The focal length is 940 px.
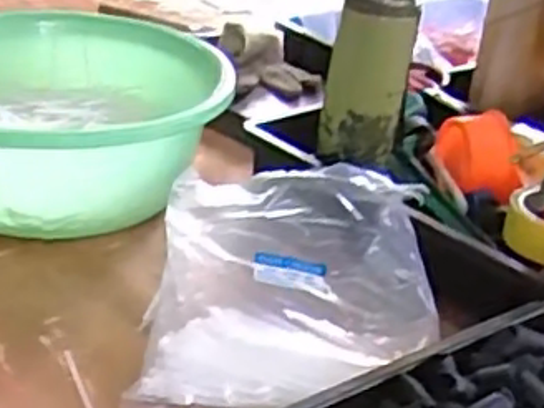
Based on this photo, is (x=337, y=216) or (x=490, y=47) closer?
(x=337, y=216)

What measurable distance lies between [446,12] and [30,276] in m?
0.768

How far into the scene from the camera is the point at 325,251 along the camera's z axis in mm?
695

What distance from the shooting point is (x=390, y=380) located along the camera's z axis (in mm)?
545

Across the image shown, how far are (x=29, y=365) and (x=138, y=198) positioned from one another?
0.597ft

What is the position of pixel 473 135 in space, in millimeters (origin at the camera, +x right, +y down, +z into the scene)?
(189, -65, 900)

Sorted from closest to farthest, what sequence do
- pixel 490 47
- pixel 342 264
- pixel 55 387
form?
pixel 55 387
pixel 342 264
pixel 490 47

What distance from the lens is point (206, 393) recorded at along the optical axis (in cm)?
59.8

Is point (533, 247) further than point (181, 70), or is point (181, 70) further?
point (181, 70)

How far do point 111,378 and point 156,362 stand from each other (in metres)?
0.034

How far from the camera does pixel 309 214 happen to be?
71.4 cm

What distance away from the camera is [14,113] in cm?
88.5

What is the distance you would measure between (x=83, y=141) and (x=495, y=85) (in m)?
0.570

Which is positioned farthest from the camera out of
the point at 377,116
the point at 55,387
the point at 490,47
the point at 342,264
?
the point at 490,47

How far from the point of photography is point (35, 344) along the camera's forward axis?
2.106 ft

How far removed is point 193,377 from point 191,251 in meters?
0.108

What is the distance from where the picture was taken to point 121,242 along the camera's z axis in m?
0.787

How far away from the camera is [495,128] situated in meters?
0.902

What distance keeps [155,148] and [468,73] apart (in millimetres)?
487

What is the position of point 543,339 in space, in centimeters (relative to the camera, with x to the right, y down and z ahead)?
(17.1, 8.6, 60.4)

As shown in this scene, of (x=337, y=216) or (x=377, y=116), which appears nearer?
(x=337, y=216)

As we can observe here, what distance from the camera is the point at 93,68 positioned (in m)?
0.929

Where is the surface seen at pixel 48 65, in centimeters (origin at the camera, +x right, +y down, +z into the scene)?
(-22.5, -14.0, 93.5)
